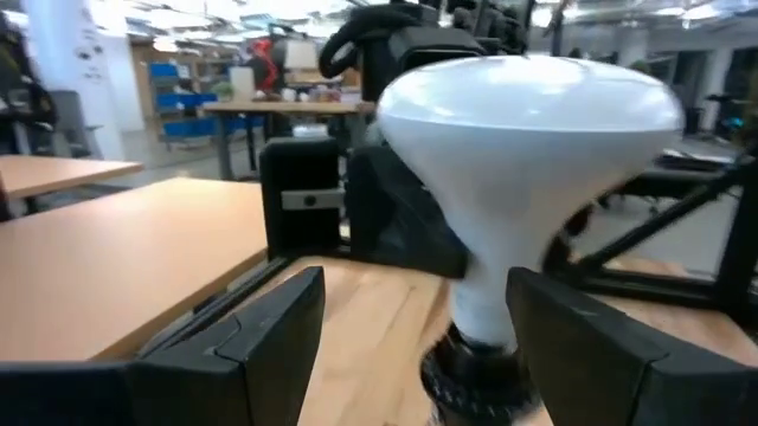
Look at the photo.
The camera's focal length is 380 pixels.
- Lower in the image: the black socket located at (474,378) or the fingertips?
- In the image, the black socket located at (474,378) appears lower than the fingertips.
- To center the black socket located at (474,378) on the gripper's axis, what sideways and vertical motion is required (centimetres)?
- Go 2.9 cm right and 6.5 cm down.
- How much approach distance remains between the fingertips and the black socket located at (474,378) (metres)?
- Around 0.033 m forward.
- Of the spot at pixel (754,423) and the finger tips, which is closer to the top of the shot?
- The finger tips are nearer the top of the shot than the spot at pixel (754,423).
